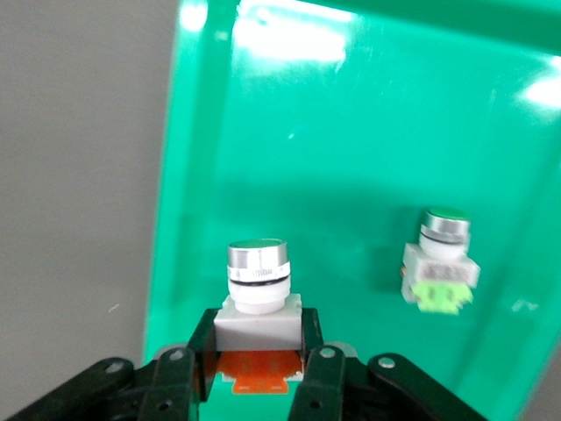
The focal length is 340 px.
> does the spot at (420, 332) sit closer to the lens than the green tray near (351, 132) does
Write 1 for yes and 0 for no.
0
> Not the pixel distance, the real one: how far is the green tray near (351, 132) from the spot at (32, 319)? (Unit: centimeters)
28.7 centimeters
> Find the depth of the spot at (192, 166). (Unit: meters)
0.207 meters
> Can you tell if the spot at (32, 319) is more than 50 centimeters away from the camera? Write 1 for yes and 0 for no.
0
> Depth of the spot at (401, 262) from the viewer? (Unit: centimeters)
23.8 centimeters
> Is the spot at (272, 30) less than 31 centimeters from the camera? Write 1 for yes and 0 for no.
1
